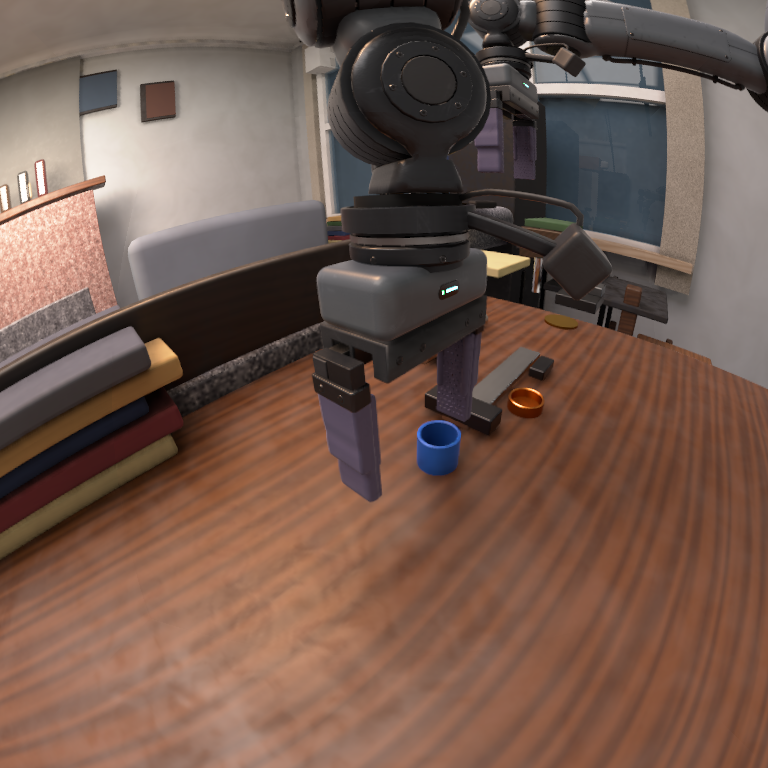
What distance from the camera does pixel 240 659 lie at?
164 mm

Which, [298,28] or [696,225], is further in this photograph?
[696,225]

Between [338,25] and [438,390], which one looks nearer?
[338,25]

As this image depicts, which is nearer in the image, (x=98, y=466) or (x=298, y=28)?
(x=298, y=28)

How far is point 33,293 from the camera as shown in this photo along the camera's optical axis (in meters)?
1.469

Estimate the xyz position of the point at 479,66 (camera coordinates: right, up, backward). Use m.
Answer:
(0.044, 0.145, -0.107)

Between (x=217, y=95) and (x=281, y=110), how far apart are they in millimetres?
755

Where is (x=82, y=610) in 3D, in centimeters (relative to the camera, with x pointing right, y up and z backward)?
(-25.3, -19.0, -16.6)

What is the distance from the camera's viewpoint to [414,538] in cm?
25.2

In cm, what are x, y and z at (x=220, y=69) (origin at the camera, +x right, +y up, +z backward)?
(-158.7, 305.3, -210.3)

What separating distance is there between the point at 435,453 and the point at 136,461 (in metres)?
0.314

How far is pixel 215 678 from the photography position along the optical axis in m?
0.149

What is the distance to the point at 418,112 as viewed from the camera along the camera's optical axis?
0.356 feet

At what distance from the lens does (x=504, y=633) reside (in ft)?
0.579

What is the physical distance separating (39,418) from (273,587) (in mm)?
261

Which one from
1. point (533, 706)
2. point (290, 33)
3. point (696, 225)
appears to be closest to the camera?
point (533, 706)

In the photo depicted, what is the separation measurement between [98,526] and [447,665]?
0.340m

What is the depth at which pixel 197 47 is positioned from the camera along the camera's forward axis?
5.943 ft

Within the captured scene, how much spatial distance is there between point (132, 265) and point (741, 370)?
3.602 metres

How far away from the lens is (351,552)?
0.243 m

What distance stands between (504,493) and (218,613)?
0.253 m

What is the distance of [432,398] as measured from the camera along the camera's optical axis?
37.7 cm

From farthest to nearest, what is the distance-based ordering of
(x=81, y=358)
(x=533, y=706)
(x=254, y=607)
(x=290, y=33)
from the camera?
(x=290, y=33) → (x=81, y=358) → (x=254, y=607) → (x=533, y=706)
